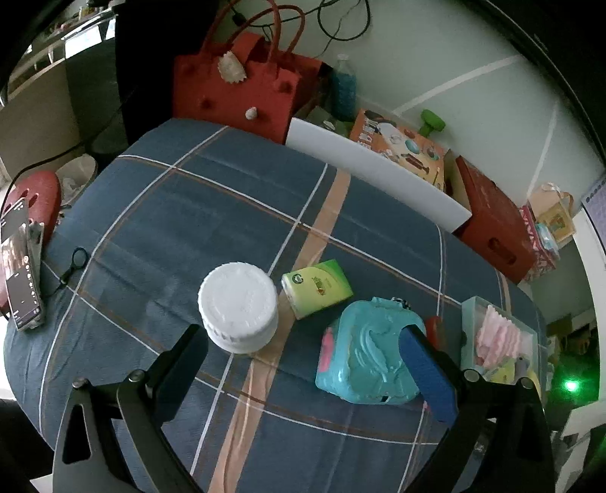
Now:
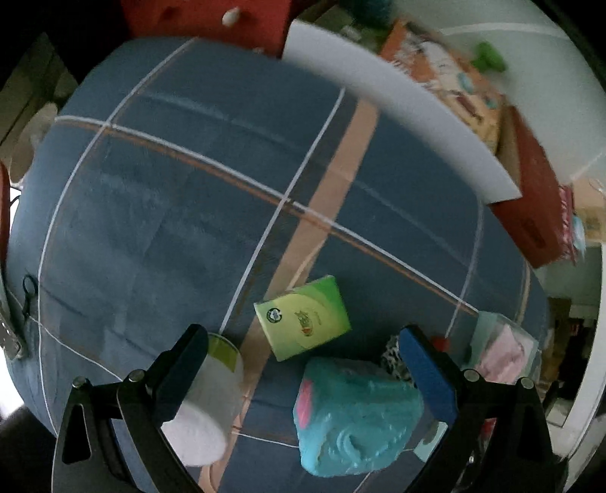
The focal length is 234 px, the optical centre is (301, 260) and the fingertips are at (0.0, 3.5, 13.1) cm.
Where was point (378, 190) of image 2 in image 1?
[358, 220]
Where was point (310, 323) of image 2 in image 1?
[323, 286]
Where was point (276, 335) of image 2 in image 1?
[300, 293]
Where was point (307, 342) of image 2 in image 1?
[322, 300]
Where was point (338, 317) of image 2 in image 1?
[343, 284]
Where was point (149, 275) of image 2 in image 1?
[204, 258]
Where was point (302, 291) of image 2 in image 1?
[316, 266]
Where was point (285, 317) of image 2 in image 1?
[305, 280]
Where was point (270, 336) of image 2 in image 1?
[295, 294]
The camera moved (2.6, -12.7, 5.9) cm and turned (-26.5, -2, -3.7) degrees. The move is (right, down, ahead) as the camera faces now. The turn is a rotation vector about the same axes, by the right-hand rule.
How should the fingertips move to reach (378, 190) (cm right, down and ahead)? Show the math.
Match in image 1: (358, 220)
Lens distortion: small
Without the rotation = (358, 220) rotated by (26.5, 2, 3.7) degrees = (387, 93)
Parallax in y = 93 − 190 = -97 px
Pixels from centre = 93 − 260 = -167 px
Depth = (focal length × move down − pixels from centre × move ahead) / parallax = (234 × (-12.7) − (-167) × 5.9) / (-97) = (-2971.8 − (-985.3)) / (-97) = -1986.5 / (-97) = 20.5 cm
Right of the camera ≈ 7.1 cm
Down from the camera ≈ -6.5 cm
Offset = (right, down, depth) − fingertips = (7.1, -6.5, 20.5) − (0.0, 3.5, 13.1) = (7.1, -10.0, 7.4) cm
Would the fingertips close on that exact spot? no
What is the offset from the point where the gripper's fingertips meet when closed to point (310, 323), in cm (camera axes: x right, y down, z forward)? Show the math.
Match in image 1: (323, 286)
Lens distortion: small
Without the rotation = (323, 286) rotated by (26.5, 2, 3.7) degrees = (335, 176)
Parallax in y = 176 − 323 = -147 px
Pixels from centre = 176 − 260 = -84 px
Depth = (focal length × move down − pixels from centre × move ahead) / parallax = (234 × (-12.7) − (-84) × 5.9) / (-147) = (-2971.8 − (-495.6)) / (-147) = -2476.2 / (-147) = 16.8 cm
Right of the camera = (x − centre x) × depth / focal length = (310 − 301) × 16.8 / 234 = 0.6 cm
Down from the camera = (y − centre y) × depth / focal length = (323 − 260) × 16.8 / 234 = 4.5 cm
Offset = (right, down, depth) − fingertips = (0.6, 4.5, 16.8) − (0.0, 3.5, 13.1) = (0.6, 1.0, 3.7) cm
Would the fingertips close on that exact spot? no
